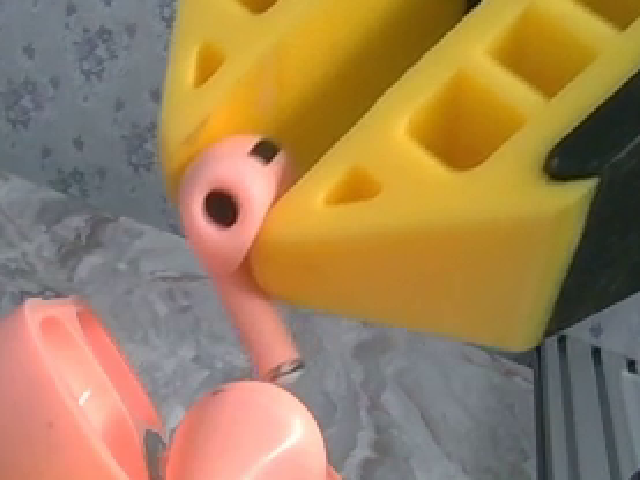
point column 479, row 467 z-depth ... 58.1cm
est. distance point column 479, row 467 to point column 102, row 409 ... 53.8cm
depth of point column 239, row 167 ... 10.6cm
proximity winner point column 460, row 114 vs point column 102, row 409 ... point column 102, row 409
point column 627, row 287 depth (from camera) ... 13.3cm
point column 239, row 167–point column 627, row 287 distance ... 6.2cm
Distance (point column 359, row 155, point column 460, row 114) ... 1.3cm
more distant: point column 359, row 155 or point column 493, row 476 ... point column 493, row 476
